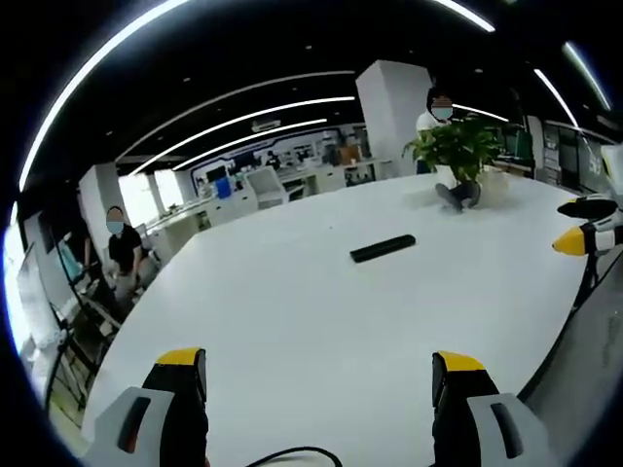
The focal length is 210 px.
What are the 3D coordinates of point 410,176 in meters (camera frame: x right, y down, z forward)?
(0.538, -0.446, 1.117)

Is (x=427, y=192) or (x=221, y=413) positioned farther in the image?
(x=427, y=192)

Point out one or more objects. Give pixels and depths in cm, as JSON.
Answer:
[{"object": "slim black remote control", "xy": [383, 248], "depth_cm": 43.2}, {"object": "white pillar", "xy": [389, 112], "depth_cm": 234.6}, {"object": "white table", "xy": [292, 321], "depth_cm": 30.7}, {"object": "plant", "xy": [458, 151], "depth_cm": 52.6}]

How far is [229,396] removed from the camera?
7.59 inches

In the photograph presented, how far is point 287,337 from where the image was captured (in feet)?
0.917

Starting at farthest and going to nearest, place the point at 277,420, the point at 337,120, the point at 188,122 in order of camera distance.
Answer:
the point at 337,120 > the point at 188,122 > the point at 277,420

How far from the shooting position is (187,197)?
4317 millimetres

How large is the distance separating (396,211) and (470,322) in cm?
47.7

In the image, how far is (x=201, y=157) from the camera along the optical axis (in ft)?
14.262

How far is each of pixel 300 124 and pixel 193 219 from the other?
3601 mm

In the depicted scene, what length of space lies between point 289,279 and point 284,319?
0.376 feet

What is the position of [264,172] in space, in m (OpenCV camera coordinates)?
(-0.586, -0.787, 1.939)

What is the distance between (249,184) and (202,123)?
2.772 meters

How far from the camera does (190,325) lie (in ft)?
1.094

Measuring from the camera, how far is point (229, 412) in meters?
0.171

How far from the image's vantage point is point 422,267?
35.1cm

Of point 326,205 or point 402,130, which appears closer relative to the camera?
point 326,205

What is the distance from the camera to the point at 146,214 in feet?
10.469
